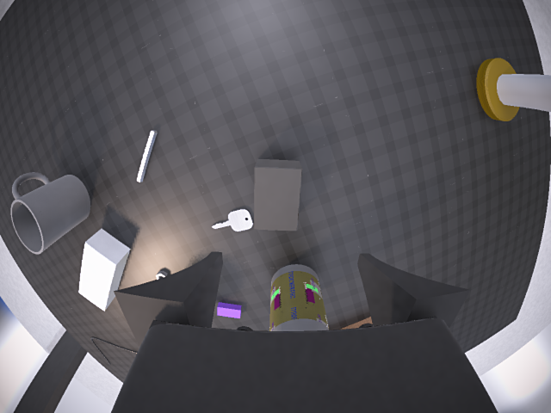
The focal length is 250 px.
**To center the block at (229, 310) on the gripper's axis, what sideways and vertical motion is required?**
7.7 centimeters to the left, 20.0 centimeters down

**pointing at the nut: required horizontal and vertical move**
17.3 centimeters to the left, 14.0 centimeters down

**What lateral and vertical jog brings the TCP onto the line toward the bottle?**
1.5 centimeters to the right, 12.1 centimeters down

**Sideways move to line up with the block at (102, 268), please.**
25.2 centimeters to the left

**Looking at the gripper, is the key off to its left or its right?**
left

